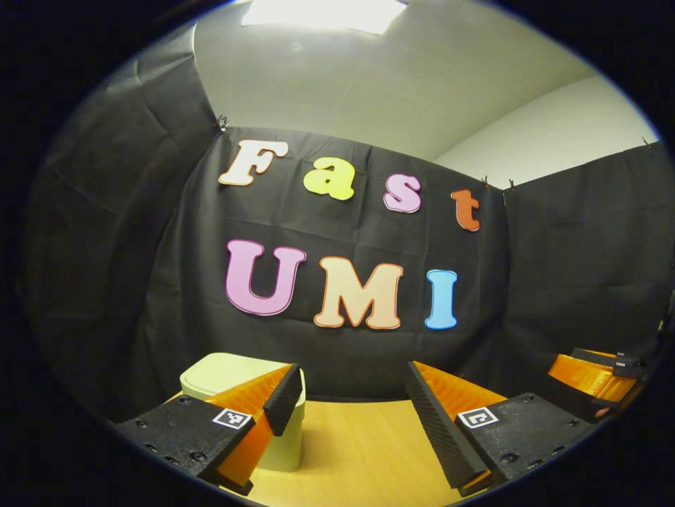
farther one between the spot at pixel [336, 203] and the spot at pixel [468, 134] - The spot at pixel [468, 134].
the spot at pixel [318, 324] or the spot at pixel [351, 111] farther away - The spot at pixel [351, 111].
farther from camera (the spot at pixel [470, 108] vs the spot at pixel [543, 289]) - The spot at pixel [470, 108].
the spot at pixel [294, 314] depth from viewpoint - 30 in.
3D distance between the spot at pixel [470, 108] and the spot at pixel [543, 289] - 81 in.
